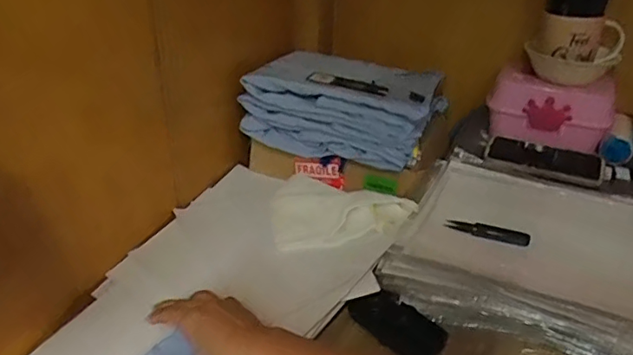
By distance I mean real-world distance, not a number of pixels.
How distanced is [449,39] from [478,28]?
128 millimetres

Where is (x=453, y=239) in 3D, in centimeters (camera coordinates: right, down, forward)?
(16.4, 7.5, 65.3)

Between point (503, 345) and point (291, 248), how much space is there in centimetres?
26.9

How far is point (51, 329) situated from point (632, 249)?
2.197 feet

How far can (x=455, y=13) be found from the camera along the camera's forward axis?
1048 mm

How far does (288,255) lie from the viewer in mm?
676

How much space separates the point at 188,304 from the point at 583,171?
2.082 feet

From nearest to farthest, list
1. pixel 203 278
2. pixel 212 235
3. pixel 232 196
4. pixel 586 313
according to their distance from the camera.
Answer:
pixel 586 313 → pixel 203 278 → pixel 212 235 → pixel 232 196

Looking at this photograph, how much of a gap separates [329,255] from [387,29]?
78.4 centimetres

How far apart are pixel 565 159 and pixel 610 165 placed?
6.2 centimetres

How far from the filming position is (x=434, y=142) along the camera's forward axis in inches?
34.74

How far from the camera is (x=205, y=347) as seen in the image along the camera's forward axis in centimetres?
47.3

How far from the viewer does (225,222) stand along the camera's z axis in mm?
736

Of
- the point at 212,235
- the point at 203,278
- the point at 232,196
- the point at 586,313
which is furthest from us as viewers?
the point at 232,196

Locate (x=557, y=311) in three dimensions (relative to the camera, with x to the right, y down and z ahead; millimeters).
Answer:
(241, 134, 543)

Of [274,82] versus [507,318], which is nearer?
[507,318]

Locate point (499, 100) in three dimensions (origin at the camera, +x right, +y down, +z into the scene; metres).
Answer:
(0.293, -0.123, 0.872)

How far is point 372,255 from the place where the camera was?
25.84 inches

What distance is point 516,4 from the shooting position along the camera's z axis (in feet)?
2.800

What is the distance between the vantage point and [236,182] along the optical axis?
0.828 meters

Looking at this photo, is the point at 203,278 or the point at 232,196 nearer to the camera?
the point at 203,278

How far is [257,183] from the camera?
0.818 m

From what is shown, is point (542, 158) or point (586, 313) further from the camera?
point (542, 158)
